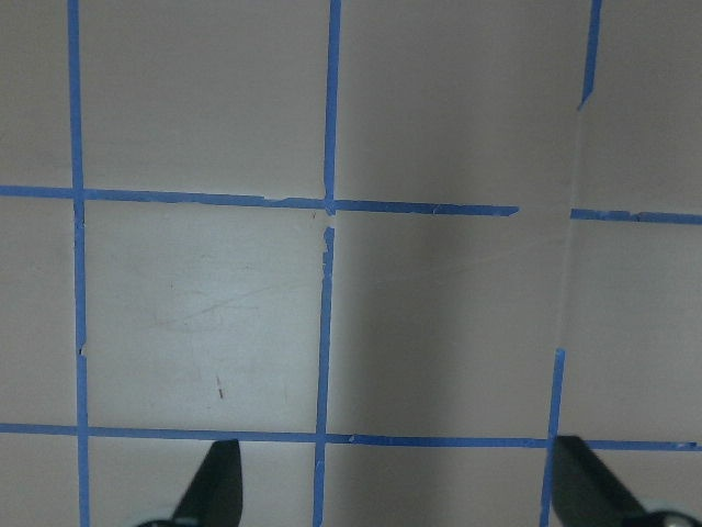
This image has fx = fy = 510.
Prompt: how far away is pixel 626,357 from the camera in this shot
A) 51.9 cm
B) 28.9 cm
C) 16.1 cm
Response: A

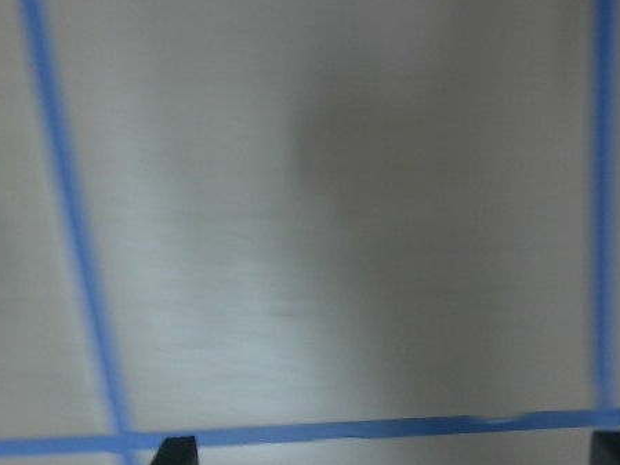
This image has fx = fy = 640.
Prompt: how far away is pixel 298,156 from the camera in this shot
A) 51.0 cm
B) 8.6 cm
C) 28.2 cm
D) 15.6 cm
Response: C

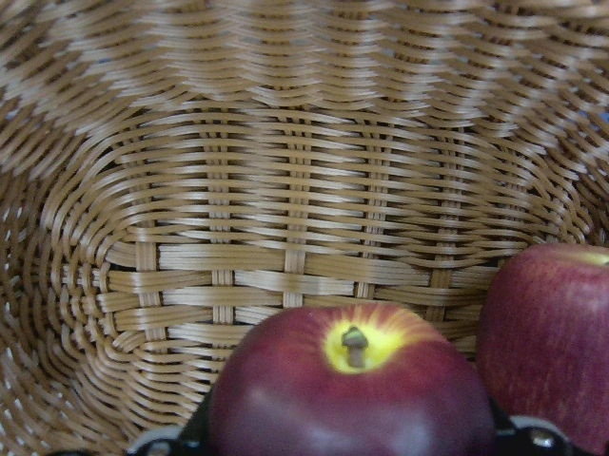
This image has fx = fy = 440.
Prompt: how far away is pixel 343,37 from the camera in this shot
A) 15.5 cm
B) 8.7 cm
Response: A

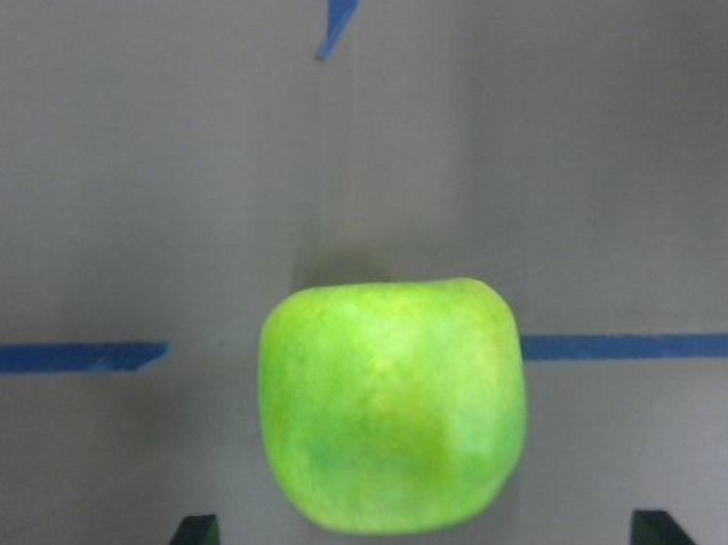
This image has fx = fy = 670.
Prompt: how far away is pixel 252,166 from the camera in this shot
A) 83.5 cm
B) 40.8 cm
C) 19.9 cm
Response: C

